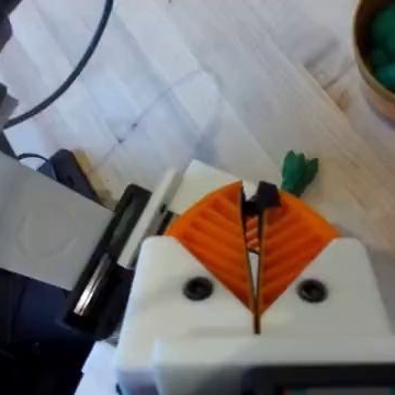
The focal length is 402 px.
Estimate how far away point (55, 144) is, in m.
0.538
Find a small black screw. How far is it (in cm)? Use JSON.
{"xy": [260, 198], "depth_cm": 17.9}
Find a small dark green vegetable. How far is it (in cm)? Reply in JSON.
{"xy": [300, 168], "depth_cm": 41.9}
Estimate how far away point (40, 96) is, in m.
0.559
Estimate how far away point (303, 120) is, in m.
0.449
